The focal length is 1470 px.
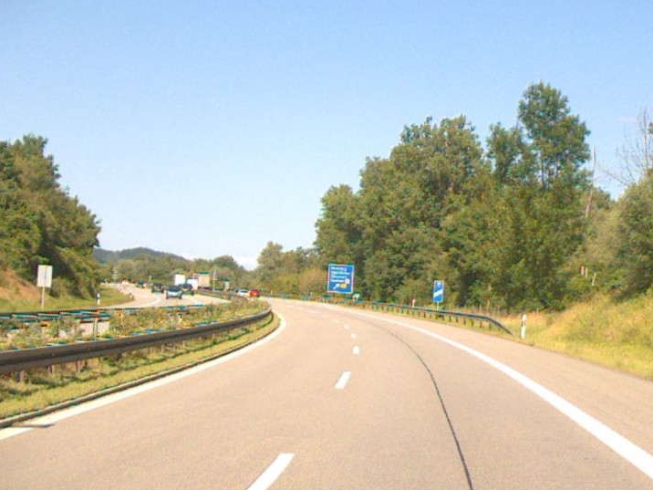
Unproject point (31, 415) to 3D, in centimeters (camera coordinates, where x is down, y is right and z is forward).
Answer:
(215, -387, 1985)

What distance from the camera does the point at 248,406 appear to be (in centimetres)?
2193

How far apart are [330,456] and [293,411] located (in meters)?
6.18

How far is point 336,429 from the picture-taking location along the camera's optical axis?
17944 mm

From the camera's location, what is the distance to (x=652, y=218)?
62.1 meters

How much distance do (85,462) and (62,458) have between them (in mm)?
445

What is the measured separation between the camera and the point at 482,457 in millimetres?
14495

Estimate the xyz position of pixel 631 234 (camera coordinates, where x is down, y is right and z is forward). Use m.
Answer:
(-0.45, 13.04, 62.11)

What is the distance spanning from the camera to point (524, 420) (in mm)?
18845

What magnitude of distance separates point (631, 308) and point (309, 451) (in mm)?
47282

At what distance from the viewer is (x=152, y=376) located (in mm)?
29491

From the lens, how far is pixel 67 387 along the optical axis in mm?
23612

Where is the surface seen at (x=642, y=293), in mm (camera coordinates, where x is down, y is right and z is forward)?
(1970, 13669, 62880)

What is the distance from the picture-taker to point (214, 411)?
2090 cm

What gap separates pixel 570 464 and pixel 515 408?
287 inches

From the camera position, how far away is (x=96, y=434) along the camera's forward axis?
1747cm
